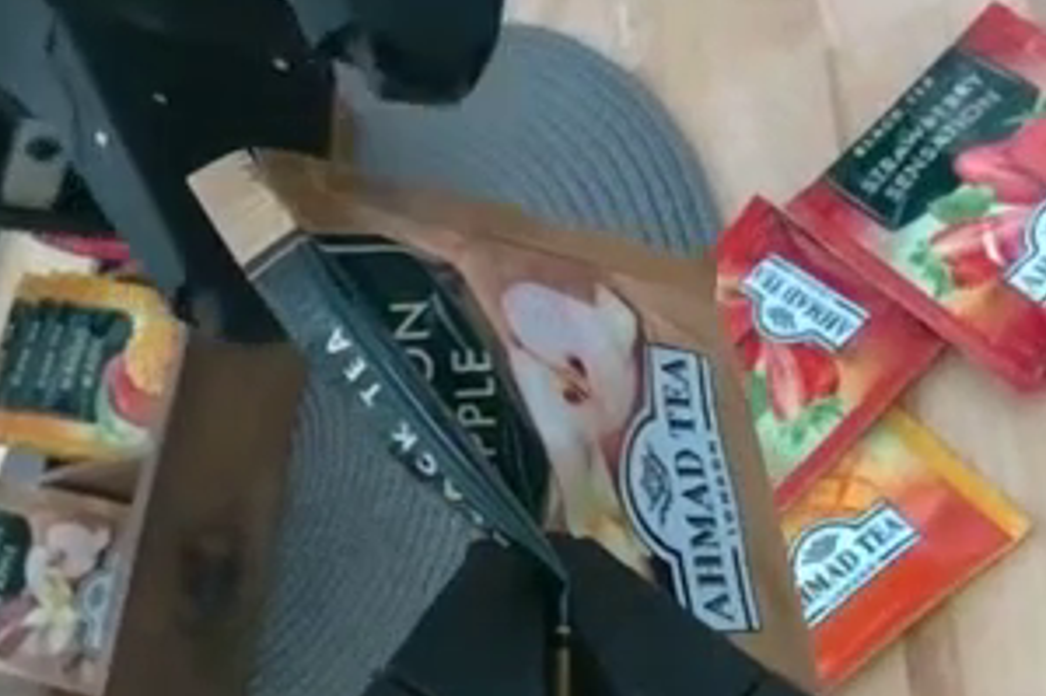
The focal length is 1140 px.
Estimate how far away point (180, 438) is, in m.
0.349
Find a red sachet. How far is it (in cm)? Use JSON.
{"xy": [1044, 176], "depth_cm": 23.3}
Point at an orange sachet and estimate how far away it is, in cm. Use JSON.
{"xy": [904, 526], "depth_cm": 22.4}
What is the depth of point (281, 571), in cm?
35.6
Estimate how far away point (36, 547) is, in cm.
36.7
